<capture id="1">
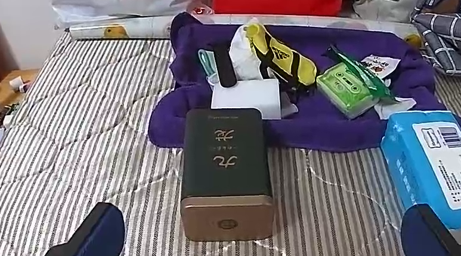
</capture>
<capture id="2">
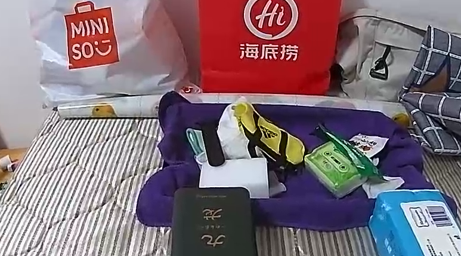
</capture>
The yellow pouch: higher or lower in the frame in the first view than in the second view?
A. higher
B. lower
A
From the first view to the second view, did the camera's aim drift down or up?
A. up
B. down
A
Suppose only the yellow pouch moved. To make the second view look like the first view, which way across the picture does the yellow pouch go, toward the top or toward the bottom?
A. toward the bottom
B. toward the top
B
